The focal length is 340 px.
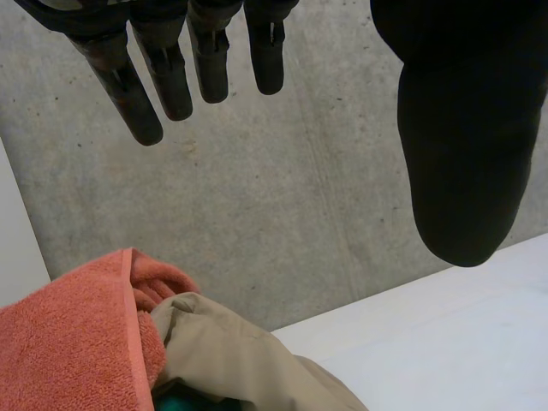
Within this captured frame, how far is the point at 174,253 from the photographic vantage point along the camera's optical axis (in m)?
0.67

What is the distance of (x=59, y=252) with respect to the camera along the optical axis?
63.6 centimetres

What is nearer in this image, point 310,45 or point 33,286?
point 33,286

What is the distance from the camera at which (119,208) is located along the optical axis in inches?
25.52

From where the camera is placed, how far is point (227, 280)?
2.251 feet

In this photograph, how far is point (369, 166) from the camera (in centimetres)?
72.1

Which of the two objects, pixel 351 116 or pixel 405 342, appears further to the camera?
pixel 351 116

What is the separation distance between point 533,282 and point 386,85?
0.47 metres

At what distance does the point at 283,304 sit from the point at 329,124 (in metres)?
0.39

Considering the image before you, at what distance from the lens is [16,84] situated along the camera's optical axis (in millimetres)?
611

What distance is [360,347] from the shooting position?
0.54 metres

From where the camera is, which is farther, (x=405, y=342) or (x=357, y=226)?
(x=357, y=226)

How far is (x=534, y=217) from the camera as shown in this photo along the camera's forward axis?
788 millimetres

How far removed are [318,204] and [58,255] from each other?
1.704 feet

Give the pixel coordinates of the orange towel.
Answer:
(60, 342)

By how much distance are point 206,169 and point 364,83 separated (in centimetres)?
37.7

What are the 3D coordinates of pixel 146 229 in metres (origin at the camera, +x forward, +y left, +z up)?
(0.658, 0.251, -0.042)

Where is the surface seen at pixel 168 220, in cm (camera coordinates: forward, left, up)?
(66.3, 21.0, -2.4)
